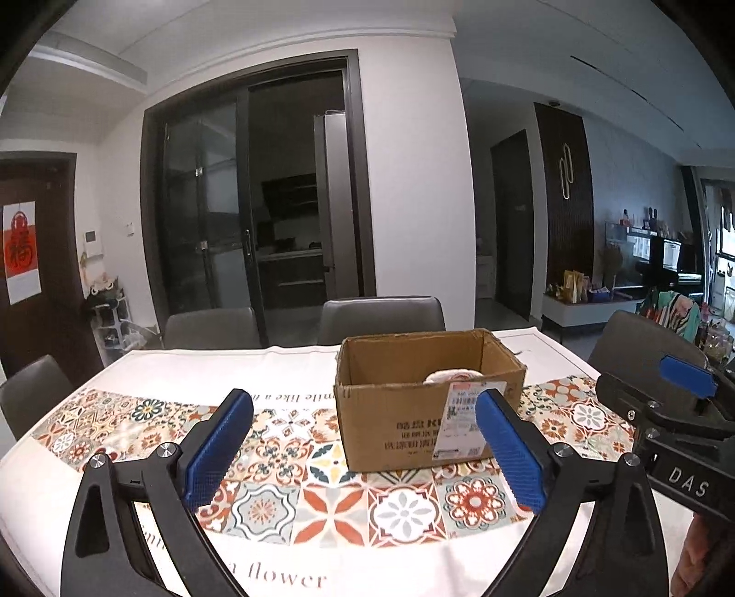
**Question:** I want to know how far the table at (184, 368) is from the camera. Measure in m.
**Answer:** 0.689 m

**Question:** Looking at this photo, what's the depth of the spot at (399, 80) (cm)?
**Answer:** 120.9 cm

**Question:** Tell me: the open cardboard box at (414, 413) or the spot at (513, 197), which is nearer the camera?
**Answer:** The open cardboard box at (414, 413)

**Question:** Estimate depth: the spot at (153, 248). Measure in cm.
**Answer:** 154.3 cm

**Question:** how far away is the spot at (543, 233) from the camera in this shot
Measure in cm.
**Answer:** 225.9 cm

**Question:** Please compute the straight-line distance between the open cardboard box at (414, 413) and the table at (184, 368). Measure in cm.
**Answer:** 69.2 cm

